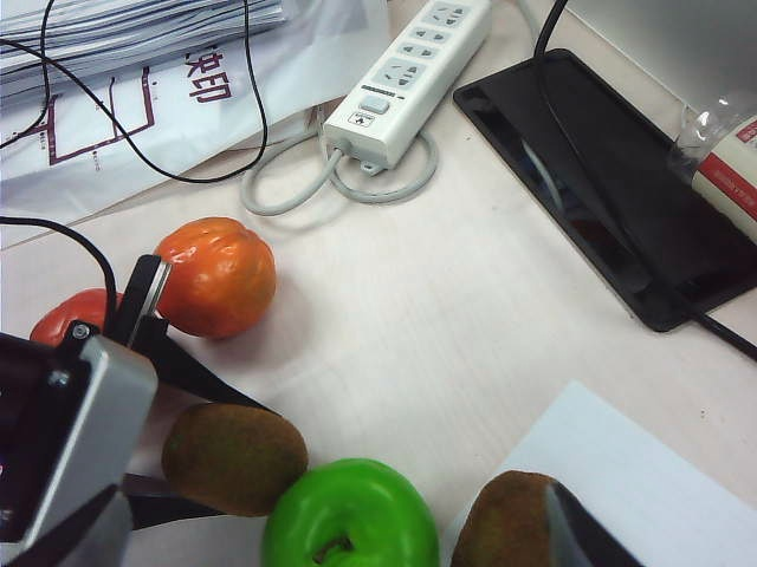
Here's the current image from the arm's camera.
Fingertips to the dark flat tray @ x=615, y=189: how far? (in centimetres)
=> Approximately 34.7 cm.
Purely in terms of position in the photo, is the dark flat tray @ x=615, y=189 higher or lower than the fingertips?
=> Higher.
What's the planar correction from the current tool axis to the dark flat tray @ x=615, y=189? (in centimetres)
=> 16.5 cm to the right, then 6.2 cm down.
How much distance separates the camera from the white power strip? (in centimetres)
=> Approximately 43.0 cm.
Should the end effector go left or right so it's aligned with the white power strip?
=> Right.
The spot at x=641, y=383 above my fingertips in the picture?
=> Yes.
